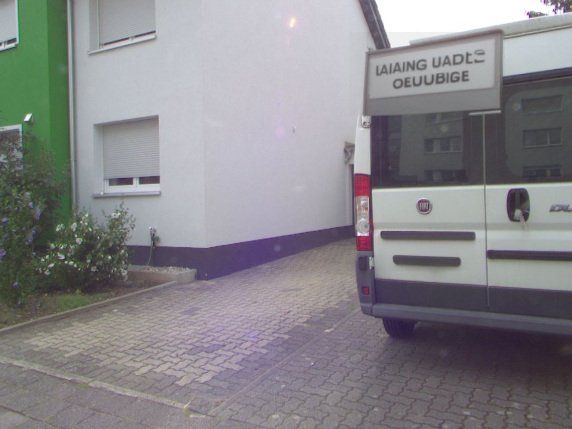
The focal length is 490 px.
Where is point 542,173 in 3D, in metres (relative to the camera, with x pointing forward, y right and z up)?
(3.39, 1.72, 0.27)

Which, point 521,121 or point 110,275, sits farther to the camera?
point 110,275

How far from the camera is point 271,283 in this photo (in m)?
7.77

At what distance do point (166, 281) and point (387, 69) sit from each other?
5.16 metres

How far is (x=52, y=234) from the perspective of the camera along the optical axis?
28.6ft

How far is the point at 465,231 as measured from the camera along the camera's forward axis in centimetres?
368

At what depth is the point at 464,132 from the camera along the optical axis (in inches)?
142

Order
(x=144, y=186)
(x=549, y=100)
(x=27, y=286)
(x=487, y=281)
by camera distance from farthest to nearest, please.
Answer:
(x=144, y=186), (x=27, y=286), (x=487, y=281), (x=549, y=100)

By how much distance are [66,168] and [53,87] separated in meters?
1.50

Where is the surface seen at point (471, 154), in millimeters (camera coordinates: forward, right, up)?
(3555, 1317, 416)

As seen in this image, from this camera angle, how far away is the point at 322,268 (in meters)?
9.08

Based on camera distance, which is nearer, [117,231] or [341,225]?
[117,231]

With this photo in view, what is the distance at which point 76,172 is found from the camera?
930 centimetres

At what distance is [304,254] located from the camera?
35.7 ft

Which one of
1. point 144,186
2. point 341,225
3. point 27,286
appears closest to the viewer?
point 27,286

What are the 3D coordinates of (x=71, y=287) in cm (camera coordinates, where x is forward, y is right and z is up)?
(716, -320, -105)

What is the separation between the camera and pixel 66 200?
30.4 ft

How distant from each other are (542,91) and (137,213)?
6.98 meters

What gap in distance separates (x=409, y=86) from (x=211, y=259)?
4993 millimetres

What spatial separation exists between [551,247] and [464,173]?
734 millimetres

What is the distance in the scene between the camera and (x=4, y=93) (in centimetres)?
960

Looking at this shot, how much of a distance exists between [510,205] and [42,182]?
6.86 m

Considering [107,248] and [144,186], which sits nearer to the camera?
[107,248]
